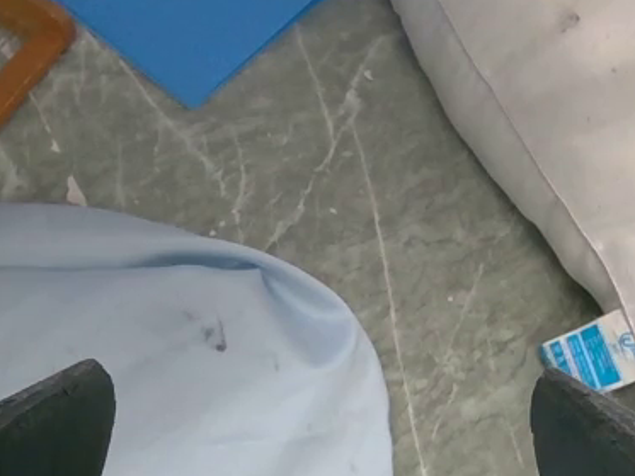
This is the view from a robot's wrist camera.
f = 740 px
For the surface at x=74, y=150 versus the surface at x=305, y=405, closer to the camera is the surface at x=305, y=405.
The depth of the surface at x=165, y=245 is 41.9 cm.
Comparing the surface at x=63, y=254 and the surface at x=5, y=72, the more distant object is the surface at x=5, y=72.
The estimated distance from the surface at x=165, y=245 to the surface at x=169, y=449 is 11.5 cm.
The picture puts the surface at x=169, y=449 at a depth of 37.0 cm.
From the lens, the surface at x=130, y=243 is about 41.7 cm away.
